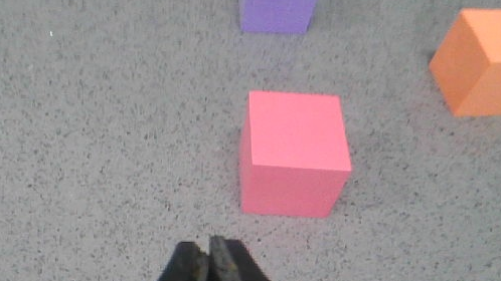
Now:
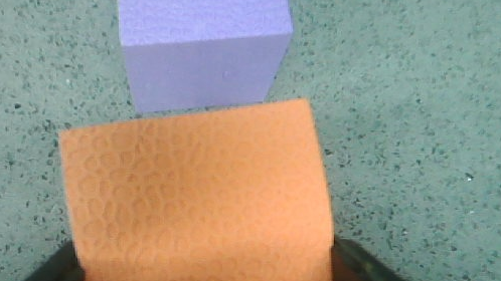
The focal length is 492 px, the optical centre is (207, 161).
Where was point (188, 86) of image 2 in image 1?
[269, 4]
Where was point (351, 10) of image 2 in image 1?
[351, 1]
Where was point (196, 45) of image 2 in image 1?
out of view
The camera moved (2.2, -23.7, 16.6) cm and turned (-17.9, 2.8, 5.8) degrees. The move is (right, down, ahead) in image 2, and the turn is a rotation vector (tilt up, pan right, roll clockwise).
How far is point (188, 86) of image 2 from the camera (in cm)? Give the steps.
In image 1: (269, 4)
Lens distortion: small
With the camera's turn undone = (269, 4) rotated by (17.9, -2.8, -5.8) degrees = (226, -195)
Shift in y = -195 - 86 = -281 px
Pixels from centre = -195 - 161 = -356 px
Depth = (focal length × move down - pixels from centre × move ahead) / shift = (492 × (-23.7) - (-356) × 16.6) / (-281) = (-11660.4 - (-5909.6)) / (-281) = -5750.8 / (-281) = 20.5 cm
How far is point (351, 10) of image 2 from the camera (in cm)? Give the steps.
In image 1: (351, 1)
Lens distortion: small
With the camera's turn undone = (351, 1) rotated by (17.9, -2.8, -5.8) degrees = (320, -207)
Shift in y = -207 - 10 = -217 px
Pixels from centre = -207 - 161 = -368 px
Depth = (focal length × move down - pixels from centre × move ahead) / shift = (492 × (-23.7) - (-368) × 16.6) / (-217) = (-11660.4 - (-6108.8)) / (-217) = -5551.6 / (-217) = 25.6 cm
